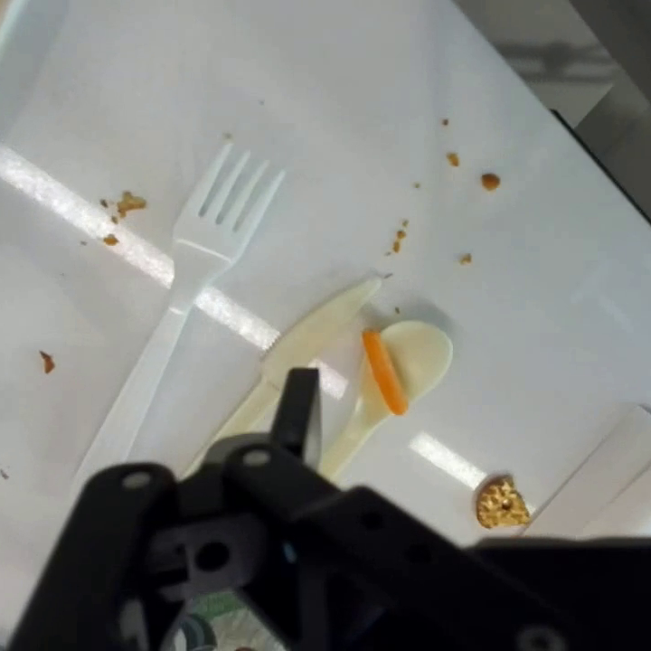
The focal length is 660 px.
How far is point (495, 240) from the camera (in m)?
0.281
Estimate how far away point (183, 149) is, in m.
0.238
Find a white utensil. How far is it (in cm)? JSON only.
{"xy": [211, 231], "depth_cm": 25.3}
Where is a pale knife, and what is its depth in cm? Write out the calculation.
Position in the image: (304, 340)
Endpoints: (190, 464), (357, 284)
Size in pixels = sqrt((357 - 190)^2 + (464 - 284)^2) = 246 px
Actual size: about 11.1 cm
Depth = focal length * actual size / size in pixels = 660 * 11.1 / 246 = 29.8 cm
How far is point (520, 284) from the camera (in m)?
0.293
